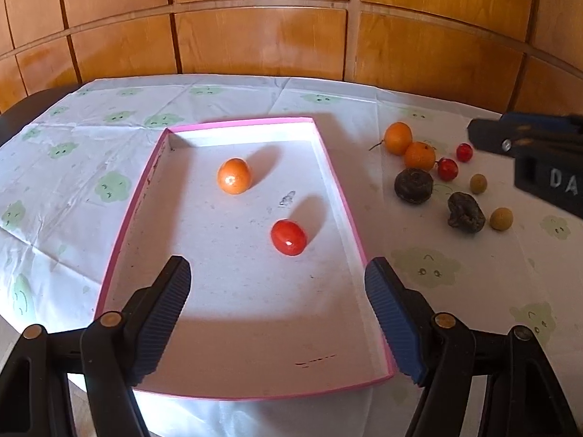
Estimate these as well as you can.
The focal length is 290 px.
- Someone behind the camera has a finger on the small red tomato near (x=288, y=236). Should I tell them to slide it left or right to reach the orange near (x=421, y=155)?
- Right.
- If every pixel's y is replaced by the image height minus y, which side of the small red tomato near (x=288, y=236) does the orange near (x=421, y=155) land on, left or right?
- Right.
